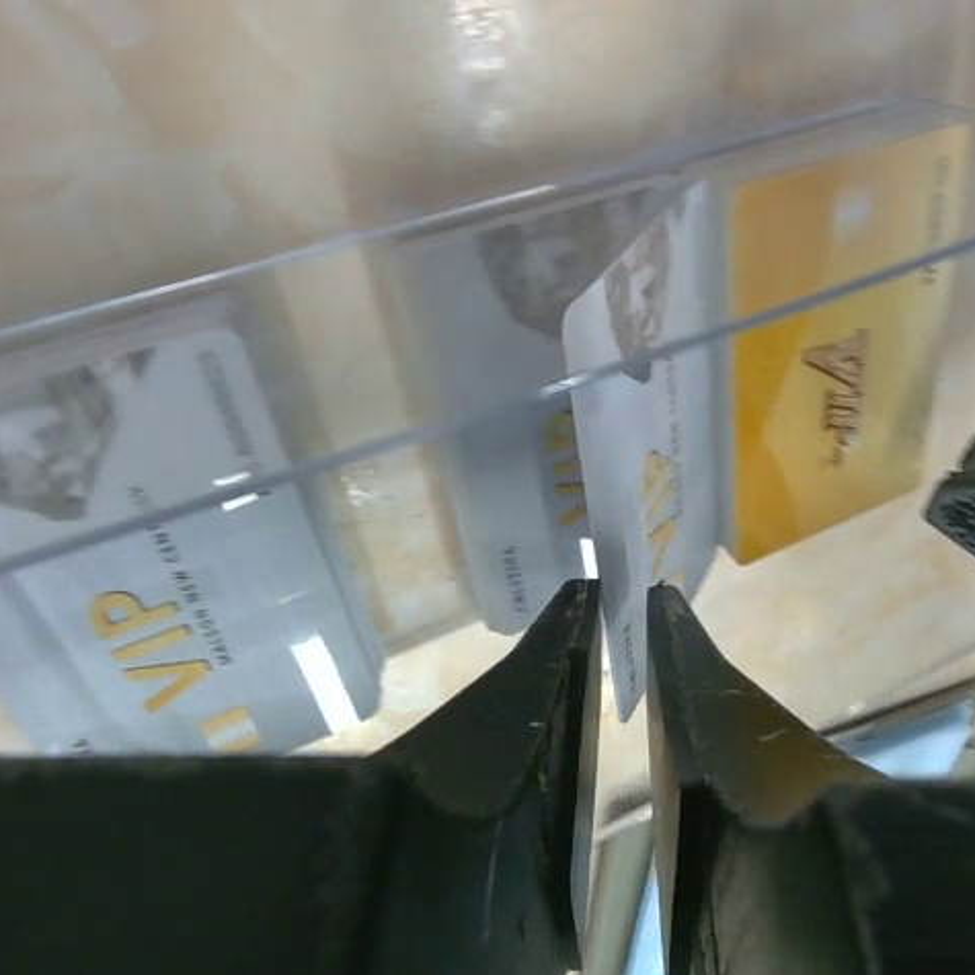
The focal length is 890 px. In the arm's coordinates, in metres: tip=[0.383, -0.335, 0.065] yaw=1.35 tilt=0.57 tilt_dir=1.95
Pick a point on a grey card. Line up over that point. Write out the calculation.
Grey card: pixel (639, 442)
Going straight down, the gripper lands at: (539, 512)
Offset right in the image ≈ 0.007 m
Offset up in the image ≈ 0.026 m
Image right, in the arm's axes = (cos(yaw), sin(yaw)) = (cos(1.35), sin(1.35)) = (0.219, 0.976)
Image up, in the arm's axes = (-sin(yaw), cos(yaw)) = (-0.976, 0.219)
Move = offset right × image right + offset up × image up = 0.007 × (0.219, 0.976) + 0.026 × (-0.976, 0.219) = (-0.024, 0.013) m
New position = tip + move = (0.383, -0.335) + (-0.024, 0.013) = (0.359, -0.322) m
Distance to move = √((-0.024)² + 0.013²) = 0.027 m
Lined up to begin with (within 0.02 m)? 0.027 ≥ 0.02, so no
